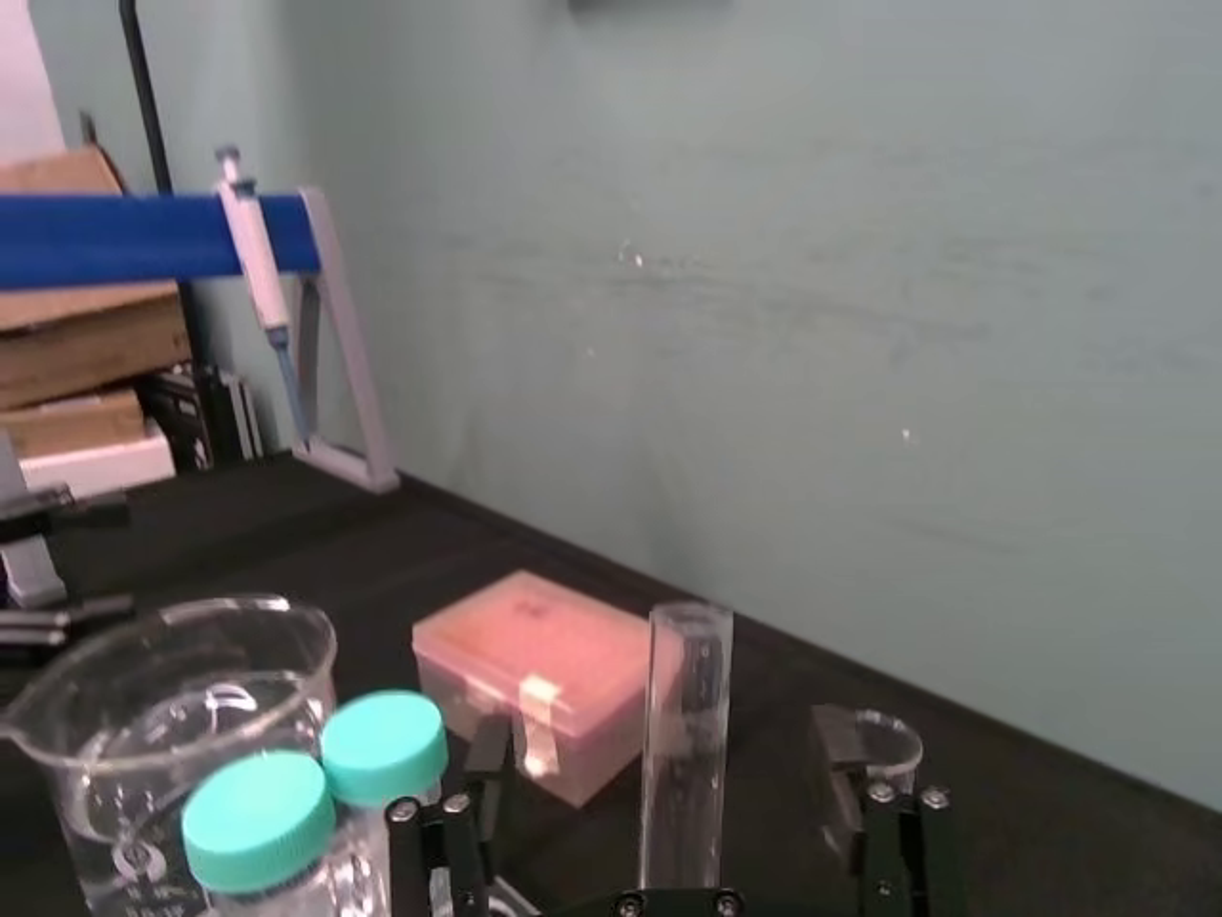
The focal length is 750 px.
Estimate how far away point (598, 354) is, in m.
0.92
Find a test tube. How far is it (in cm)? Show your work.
Location: (690, 631)
Edges: (644, 743), (724, 748)
Size in the image = sqrt((724 - 644)**2 + (748 - 743)**2) = 80 px
Real size ~ 1.7 cm
Distance from the camera = focal length * real size / size in the image = 750 * 1.7 / 80 = 15.9 cm
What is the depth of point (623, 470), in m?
0.95
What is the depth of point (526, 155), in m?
0.91
